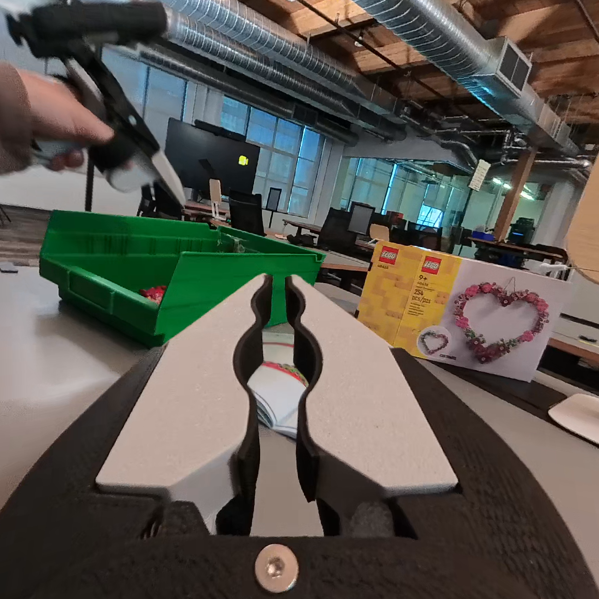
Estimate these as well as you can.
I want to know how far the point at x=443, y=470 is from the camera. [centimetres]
I'd say 6.7 centimetres.
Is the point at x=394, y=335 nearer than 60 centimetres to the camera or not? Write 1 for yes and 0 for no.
1
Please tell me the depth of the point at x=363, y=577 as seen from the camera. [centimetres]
About 4.9 centimetres.
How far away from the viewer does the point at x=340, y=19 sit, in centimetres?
Close to 453.5 centimetres.
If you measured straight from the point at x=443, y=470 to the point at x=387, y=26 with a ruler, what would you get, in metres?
About 4.081 metres, straight-line.
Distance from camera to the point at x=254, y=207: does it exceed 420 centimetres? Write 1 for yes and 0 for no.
0
